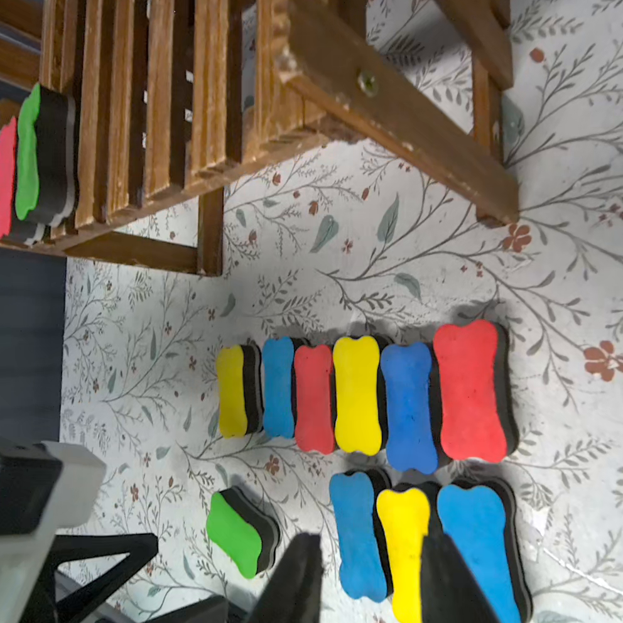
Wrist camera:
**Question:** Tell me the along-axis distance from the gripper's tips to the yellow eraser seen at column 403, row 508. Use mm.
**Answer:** 114 millimeters.

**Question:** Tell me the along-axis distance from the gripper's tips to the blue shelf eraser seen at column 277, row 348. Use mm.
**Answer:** 220 millimeters.

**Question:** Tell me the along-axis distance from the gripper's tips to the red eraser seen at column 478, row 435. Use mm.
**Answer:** 114 millimeters.

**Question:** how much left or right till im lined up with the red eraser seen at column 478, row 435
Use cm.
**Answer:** Right: 5 centimeters.

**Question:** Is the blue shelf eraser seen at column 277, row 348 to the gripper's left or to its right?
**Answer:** Left.

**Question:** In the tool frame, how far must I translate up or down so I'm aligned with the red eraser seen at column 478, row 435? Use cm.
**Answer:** Down: 7 centimeters.

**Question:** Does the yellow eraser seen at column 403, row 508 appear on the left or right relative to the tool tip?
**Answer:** Right.

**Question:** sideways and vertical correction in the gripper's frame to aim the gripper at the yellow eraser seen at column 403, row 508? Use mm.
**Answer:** Right: 16 millimeters and down: 120 millimeters.

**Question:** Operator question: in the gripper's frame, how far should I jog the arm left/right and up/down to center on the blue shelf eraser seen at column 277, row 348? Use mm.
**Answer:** Left: 77 millimeters and down: 81 millimeters.

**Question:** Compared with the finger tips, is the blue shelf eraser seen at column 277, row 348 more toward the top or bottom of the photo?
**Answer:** Top.

